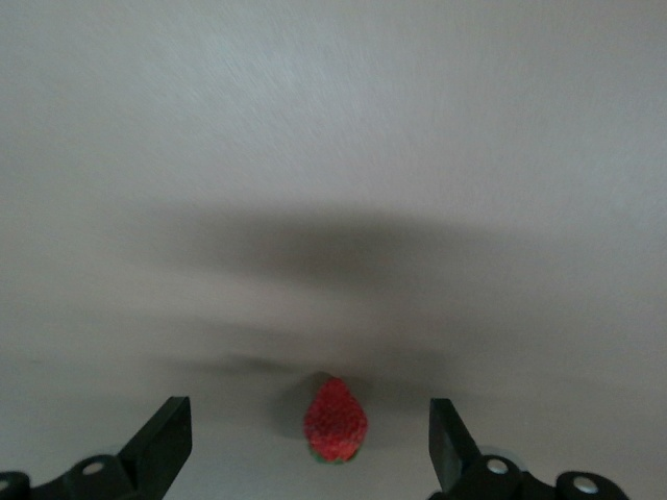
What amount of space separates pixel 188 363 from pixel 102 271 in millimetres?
60

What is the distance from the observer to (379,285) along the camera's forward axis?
197 millimetres

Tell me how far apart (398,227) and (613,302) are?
0.12m

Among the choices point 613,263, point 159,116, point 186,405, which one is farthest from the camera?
point 613,263

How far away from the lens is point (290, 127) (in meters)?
0.18

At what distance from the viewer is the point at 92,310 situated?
0.19 metres

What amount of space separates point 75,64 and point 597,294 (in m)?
0.27

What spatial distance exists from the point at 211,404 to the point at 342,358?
7.2 cm

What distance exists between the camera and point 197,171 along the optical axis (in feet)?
0.60

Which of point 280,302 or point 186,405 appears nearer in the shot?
point 186,405

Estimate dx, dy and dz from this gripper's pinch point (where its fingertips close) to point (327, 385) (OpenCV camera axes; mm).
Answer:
(6, 3, 37)

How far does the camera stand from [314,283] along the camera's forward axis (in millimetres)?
195

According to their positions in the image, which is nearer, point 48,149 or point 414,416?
point 48,149

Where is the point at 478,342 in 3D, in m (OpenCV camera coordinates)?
(0.072, 0.045, 0.205)

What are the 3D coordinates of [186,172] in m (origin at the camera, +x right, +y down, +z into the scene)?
(-0.068, -0.037, 0.181)

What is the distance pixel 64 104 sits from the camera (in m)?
0.17

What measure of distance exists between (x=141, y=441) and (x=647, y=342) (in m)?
0.24

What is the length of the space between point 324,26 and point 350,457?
19.5cm

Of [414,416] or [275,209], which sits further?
[414,416]

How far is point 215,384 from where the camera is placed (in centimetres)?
20.5

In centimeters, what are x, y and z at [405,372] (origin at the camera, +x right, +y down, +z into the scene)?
(3.6, 6.1, 20.7)

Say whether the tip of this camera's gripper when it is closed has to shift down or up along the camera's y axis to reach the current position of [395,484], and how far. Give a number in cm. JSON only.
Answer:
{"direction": "down", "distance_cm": 6.5}

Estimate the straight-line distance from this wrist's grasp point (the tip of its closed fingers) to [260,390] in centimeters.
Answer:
5.1

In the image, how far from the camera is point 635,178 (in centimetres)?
19.0

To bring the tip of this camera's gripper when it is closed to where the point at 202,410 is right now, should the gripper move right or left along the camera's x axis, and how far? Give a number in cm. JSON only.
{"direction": "left", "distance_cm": 5.9}

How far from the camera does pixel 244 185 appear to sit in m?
0.18

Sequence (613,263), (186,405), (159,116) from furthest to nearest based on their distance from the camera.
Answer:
(613,263), (159,116), (186,405)
